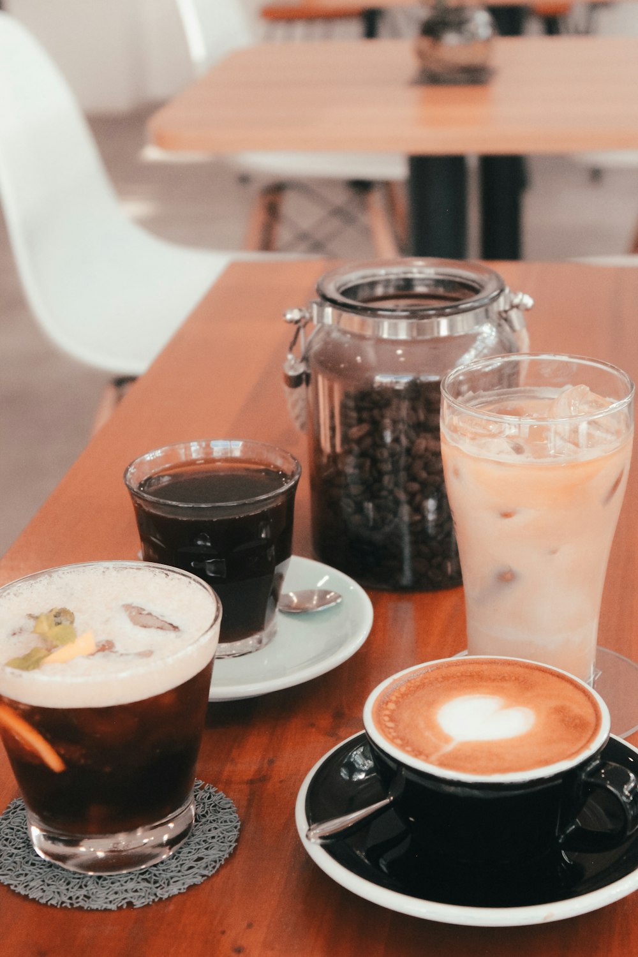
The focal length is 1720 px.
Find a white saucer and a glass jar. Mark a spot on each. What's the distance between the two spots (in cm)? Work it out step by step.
White saucer: pixel (300, 637), depth ≈ 76.7 cm
Glass jar: pixel (391, 408), depth ≈ 79.4 cm
Offset in the image plane ≈ 11.2 cm
Depth offset = 79.4 − 76.7 = 2.7 cm
Straight-line distance = √(offset in the image plane² + depth offset²) = √(11.2² + 2.7²) = 11.5 cm
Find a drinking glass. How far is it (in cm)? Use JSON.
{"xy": [222, 526], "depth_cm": 73.8}
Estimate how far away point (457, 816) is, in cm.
60.5
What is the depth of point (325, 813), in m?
0.634
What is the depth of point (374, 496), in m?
0.810
